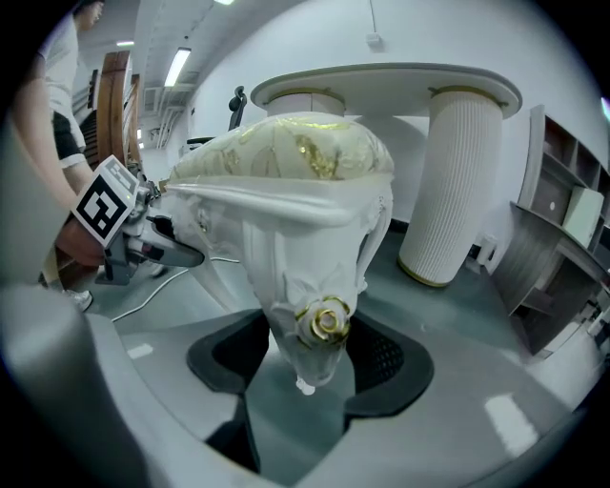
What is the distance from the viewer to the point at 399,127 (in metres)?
0.654

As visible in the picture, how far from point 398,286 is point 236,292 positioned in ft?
2.046

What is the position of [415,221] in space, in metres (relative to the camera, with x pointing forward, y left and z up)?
(0.519, -0.436, 0.083)

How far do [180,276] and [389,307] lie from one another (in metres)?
0.824

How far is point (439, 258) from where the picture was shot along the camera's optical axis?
439 mm

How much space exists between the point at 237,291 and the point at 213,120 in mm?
2736

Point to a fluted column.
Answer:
[448, 190]

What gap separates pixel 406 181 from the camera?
2.552ft

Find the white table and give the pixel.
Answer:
(381,86)

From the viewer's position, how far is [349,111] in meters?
0.754

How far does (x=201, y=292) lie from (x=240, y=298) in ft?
0.507

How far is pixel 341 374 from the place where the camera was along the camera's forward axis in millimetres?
272

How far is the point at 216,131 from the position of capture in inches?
66.59

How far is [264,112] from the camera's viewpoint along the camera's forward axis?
1.130m

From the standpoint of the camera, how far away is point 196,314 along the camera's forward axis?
36.4cm

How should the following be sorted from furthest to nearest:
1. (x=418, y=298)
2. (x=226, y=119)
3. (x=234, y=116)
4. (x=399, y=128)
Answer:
(x=226, y=119), (x=234, y=116), (x=399, y=128), (x=418, y=298)

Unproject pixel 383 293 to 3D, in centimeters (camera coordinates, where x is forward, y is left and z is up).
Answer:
(48.8, -27.4, -19.3)

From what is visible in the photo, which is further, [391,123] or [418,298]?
[391,123]

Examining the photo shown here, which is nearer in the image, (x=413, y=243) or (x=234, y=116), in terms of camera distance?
(x=413, y=243)
